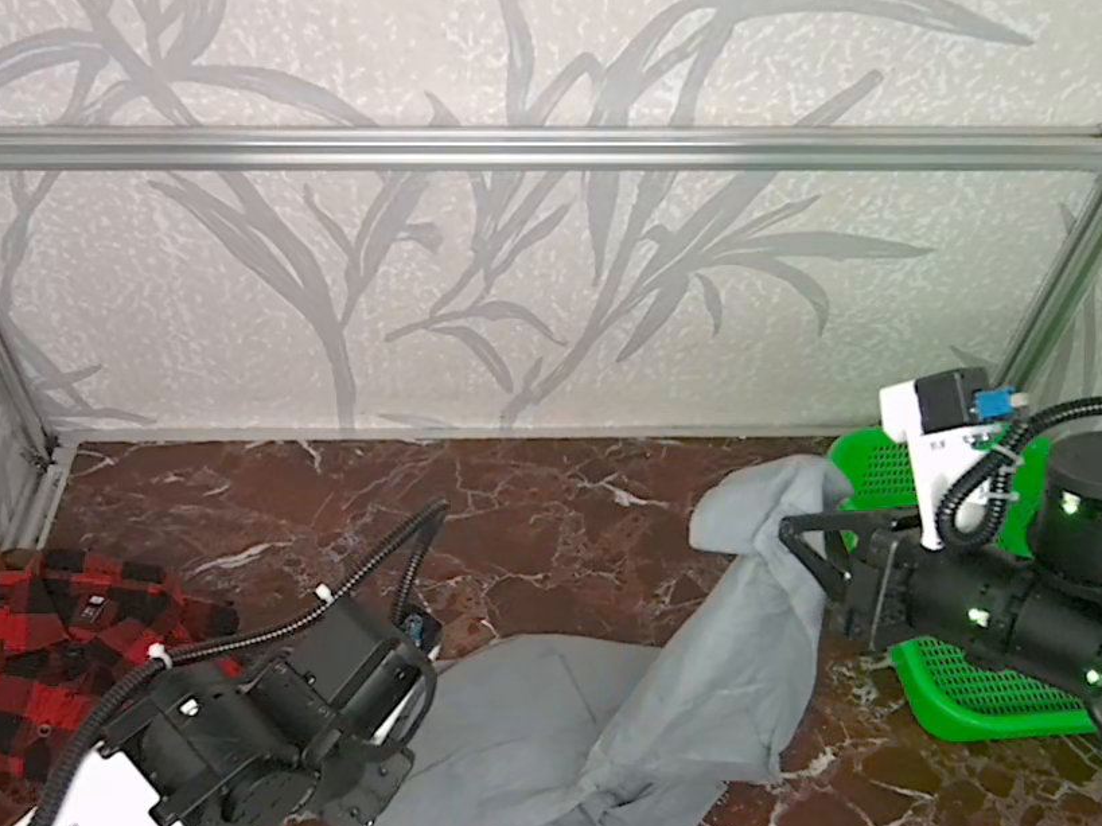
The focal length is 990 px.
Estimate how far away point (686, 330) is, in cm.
118.1
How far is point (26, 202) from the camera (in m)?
1.036
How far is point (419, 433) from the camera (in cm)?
127.2
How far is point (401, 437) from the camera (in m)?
1.251
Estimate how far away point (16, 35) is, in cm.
90.6
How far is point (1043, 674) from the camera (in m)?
0.481
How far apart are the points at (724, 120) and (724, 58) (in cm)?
6.2
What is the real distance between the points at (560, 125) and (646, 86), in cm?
8.9
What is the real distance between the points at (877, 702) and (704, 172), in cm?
57.4
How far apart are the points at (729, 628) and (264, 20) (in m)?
0.680
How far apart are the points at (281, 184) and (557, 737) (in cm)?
62.4
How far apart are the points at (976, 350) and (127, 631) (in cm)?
102.4
